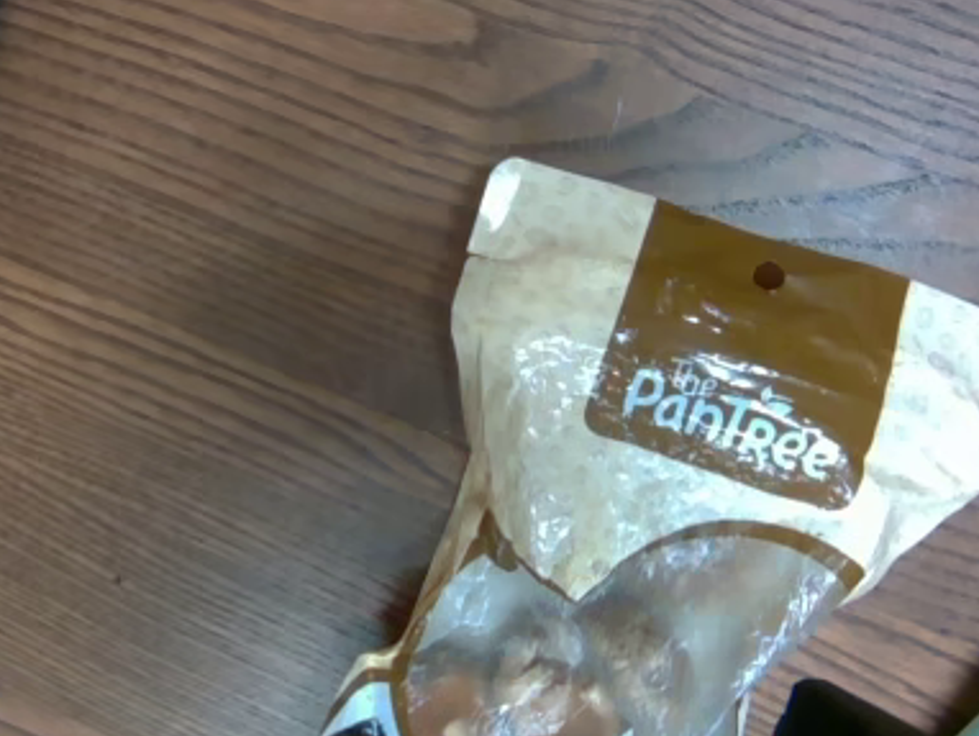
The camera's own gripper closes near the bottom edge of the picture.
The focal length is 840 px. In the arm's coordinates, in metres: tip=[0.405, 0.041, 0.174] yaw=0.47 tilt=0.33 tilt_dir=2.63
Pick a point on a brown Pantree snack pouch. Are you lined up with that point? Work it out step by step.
Brown Pantree snack pouch: pixel (744, 406)
Going straight down, the gripper lands at: (466, 444)
Gap right in the picture ~ 0.072 m
Gap up in the picture ~ 0.017 m
Picture right, in the arm's axes = (cos(yaw), sin(yaw)) = (cos(0.47), sin(0.47)) = (0.892, 0.453)
Picture up, in the arm's axes = (-sin(yaw), cos(yaw)) = (-0.453, 0.892)
Move = gap right * picture right + gap up * picture up = 0.072 * (0.892, 0.453) + 0.017 * (-0.453, 0.892) = (0.057, 0.048) m
New position = tip + move = (0.405, 0.041) + (0.057, 0.048) = (0.462, 0.089) m
Length of the move = sqrt(0.057**2 + 0.048**2) = 0.075 m
Lined up (within 0.02 m)? 0.075 >= 0.02, so no
